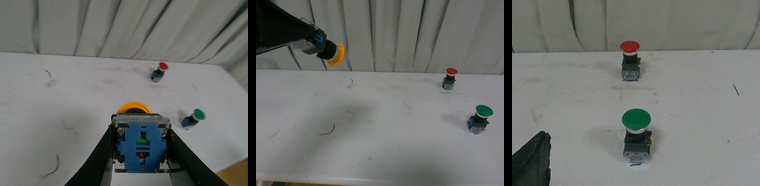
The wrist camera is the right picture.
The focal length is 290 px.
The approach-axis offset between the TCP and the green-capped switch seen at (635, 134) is 21.4 cm.
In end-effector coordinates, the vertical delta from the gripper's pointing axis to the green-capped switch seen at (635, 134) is 20.2 cm down.
